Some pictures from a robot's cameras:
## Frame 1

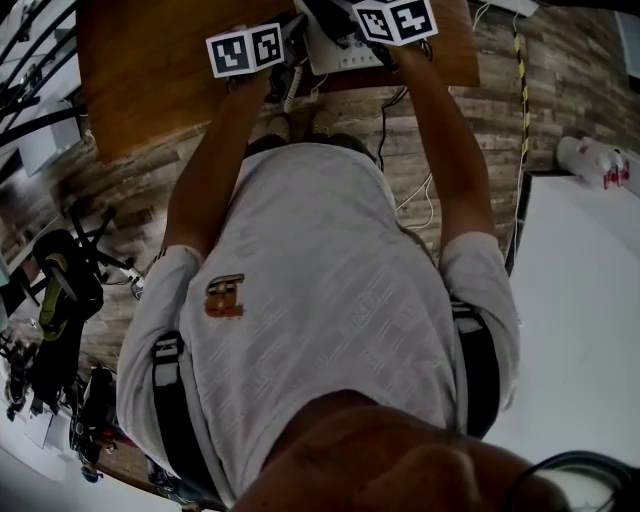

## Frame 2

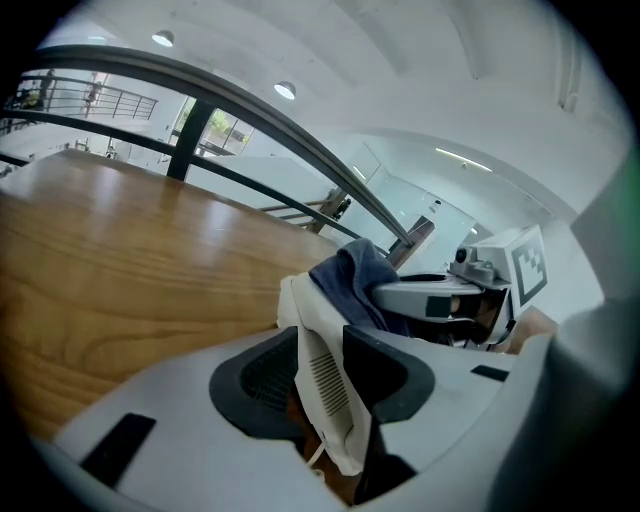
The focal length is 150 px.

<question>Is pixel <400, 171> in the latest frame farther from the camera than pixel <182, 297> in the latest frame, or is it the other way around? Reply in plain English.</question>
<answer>Looks like pixel <400, 171> in the latest frame.</answer>
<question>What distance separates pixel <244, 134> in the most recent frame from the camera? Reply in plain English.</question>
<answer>Somewhere near 328 cm.</answer>
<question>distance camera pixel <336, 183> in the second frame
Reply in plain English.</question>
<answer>Maybe 61 cm.</answer>
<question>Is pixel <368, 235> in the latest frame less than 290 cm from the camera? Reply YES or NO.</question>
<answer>NO</answer>
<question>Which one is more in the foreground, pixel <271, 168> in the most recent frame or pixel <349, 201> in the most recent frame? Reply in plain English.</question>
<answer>Pretty sure it's pixel <271, 168> in the most recent frame.</answer>
